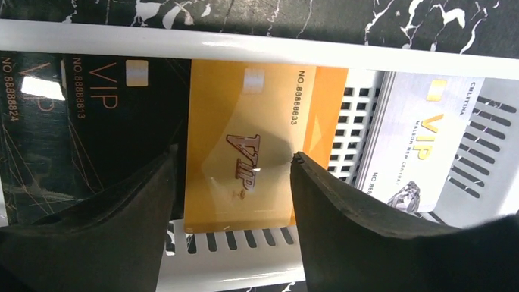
To bring the orange-gold card near (264,105) horizontally closer to the whitish VIP card near (429,102), is moving it rightward in the image the wrong way?

no

To crop the orange-gold card near (264,105) out of this picture while leaving the whitish VIP card near (429,102) in, which edge, right or left, should the crop come from?

left

